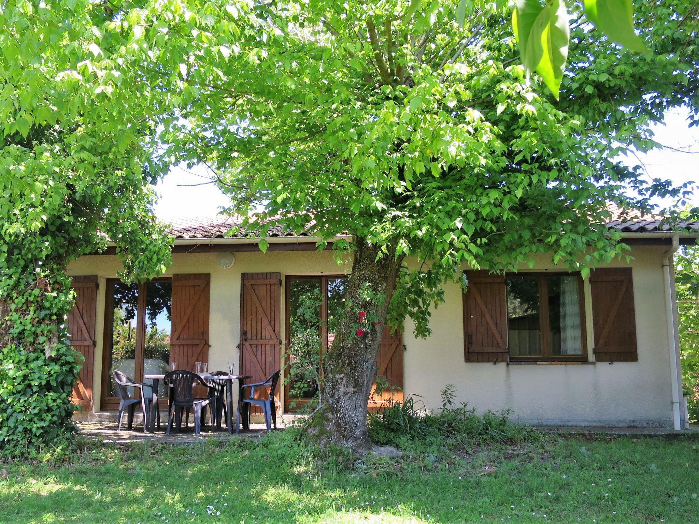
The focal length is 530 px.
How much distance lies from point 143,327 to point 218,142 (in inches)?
190

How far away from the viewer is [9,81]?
364cm

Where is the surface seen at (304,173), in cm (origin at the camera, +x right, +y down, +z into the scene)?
(-40, -79, 478)

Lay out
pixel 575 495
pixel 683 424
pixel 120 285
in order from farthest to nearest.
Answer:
pixel 120 285, pixel 683 424, pixel 575 495

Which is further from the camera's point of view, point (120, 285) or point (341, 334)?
point (120, 285)

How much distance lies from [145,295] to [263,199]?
415 centimetres

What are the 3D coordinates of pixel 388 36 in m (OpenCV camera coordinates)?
(0.37, -2.13, 5.04)

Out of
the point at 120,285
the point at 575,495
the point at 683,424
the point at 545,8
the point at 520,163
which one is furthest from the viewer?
the point at 120,285

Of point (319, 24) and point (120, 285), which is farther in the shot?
point (120, 285)

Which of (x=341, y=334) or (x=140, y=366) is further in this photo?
(x=140, y=366)

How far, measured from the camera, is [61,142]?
5719mm

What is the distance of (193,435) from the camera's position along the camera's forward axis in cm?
678

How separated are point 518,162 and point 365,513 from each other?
11.7 ft

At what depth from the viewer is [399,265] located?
5.98 metres

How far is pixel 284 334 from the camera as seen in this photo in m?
8.34

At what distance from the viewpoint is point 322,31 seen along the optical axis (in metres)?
5.71

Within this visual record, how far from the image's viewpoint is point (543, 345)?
7961mm

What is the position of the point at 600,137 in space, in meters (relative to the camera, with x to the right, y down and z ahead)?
(2.14, -1.06, 4.56)

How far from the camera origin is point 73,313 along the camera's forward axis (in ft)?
27.7

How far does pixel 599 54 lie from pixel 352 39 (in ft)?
7.32

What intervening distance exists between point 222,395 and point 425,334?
2855mm

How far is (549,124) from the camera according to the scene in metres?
4.22

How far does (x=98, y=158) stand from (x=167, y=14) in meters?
1.70
